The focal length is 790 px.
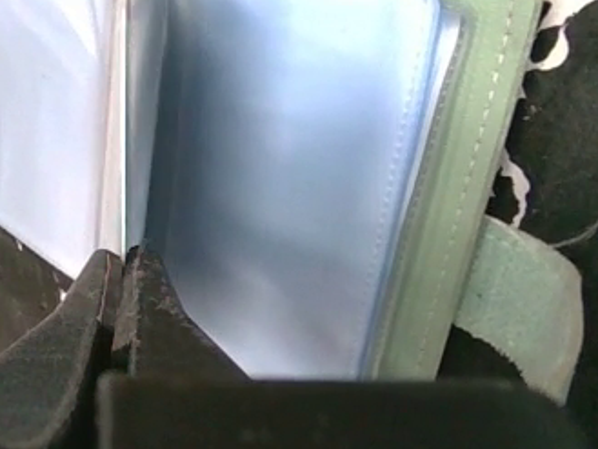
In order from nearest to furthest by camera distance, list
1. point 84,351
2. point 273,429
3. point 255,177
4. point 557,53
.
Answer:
point 273,429, point 84,351, point 557,53, point 255,177

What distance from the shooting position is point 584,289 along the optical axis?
0.136 m

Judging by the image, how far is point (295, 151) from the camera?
5.73 inches

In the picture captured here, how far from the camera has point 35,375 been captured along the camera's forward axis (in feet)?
0.270

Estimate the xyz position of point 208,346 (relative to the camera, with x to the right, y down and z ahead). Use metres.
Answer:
(-0.011, 0.015, 0.095)

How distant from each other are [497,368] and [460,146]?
40 mm

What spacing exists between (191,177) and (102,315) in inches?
2.47

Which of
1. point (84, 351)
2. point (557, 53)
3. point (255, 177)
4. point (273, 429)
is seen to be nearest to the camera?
point (273, 429)

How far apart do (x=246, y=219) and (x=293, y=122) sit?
2.4 centimetres

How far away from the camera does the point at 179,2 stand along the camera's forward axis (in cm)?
15.5

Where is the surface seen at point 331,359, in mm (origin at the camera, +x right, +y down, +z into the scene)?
(5, 25, 153)

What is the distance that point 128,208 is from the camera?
0.172 metres

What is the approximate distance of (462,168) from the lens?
132mm

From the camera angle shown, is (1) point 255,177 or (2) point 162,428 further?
(1) point 255,177

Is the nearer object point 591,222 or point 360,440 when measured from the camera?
point 360,440

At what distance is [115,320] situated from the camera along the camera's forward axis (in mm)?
106

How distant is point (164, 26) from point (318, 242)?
0.055 metres

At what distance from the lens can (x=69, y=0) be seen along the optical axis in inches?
6.81

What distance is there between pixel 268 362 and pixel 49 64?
0.291 ft

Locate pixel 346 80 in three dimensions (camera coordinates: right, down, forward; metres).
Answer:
(0.007, -0.024, 0.135)

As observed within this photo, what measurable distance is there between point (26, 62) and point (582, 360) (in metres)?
0.140

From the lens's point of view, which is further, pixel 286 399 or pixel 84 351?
pixel 84 351

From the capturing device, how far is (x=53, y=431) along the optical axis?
0.204 ft
